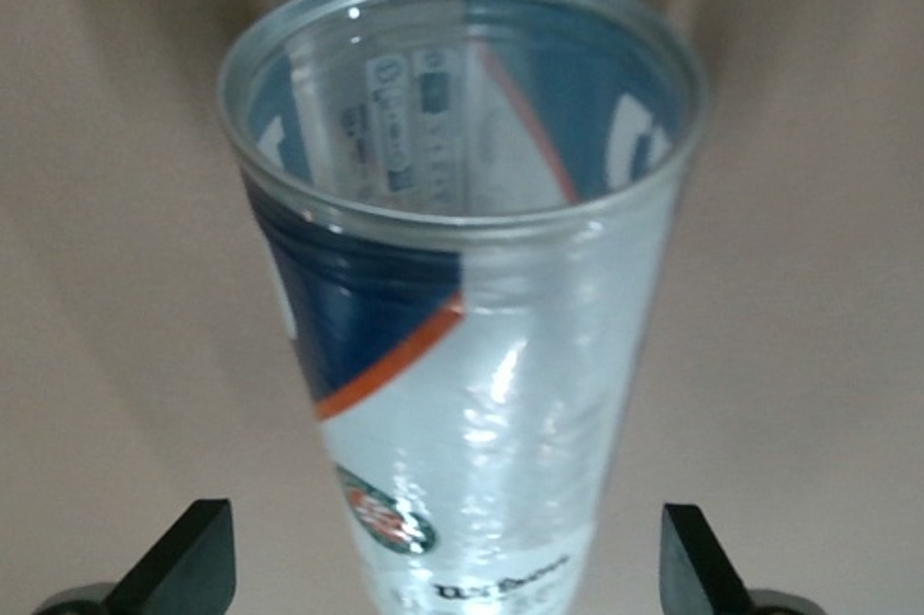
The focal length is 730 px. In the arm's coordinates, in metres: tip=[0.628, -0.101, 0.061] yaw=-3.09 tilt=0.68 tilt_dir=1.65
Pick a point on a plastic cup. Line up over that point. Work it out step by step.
Plastic cup: pixel (459, 354)
Spot straight below the gripper: (446, 541)
Error right in the image ≈ 0.006 m
Error up in the image ≈ 0.076 m
Image right, in the arm's axes = (cos(yaw), sin(yaw)) = (cos(-3.09), sin(-3.09)) = (-0.999, -0.052)
Image up, in the arm's axes = (-sin(yaw), cos(yaw)) = (0.052, -0.999)
Move = error right * image right + error up * image up = 0.006 * (-0.999, -0.052) + 0.076 * (0.052, -0.999) = (-0.002, -0.076) m
Goal = tip + move = (0.628, -0.101) + (-0.002, -0.076) = (0.626, -0.177) m
Length of the move = sqrt((-0.002)^2 + (-0.076)^2) = 0.076 m
Already lined up (within 0.02 m)? 0.076 >= 0.02, so no
